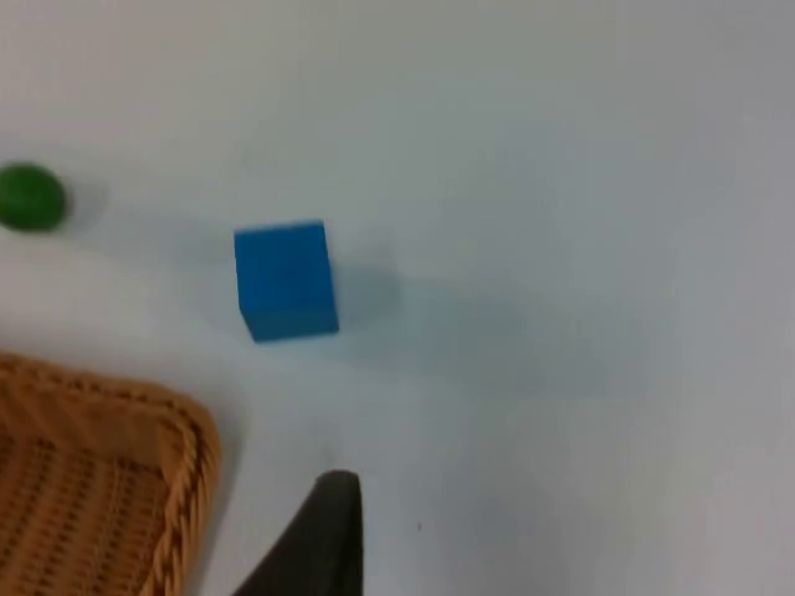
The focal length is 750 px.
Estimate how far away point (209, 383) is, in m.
0.424
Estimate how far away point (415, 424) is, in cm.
41.4
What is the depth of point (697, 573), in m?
0.381
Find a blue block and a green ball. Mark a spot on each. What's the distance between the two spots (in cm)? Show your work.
Blue block: pixel (286, 279), depth ≈ 39.7 cm
Green ball: pixel (29, 198), depth ≈ 43.3 cm
Difference across the image ≈ 15.7 cm
Depth difference = 43.3 − 39.7 = 3.6 cm
Distance = √(difference across the image² + depth difference²) = √(15.7² + 3.6²) = 16.1 cm
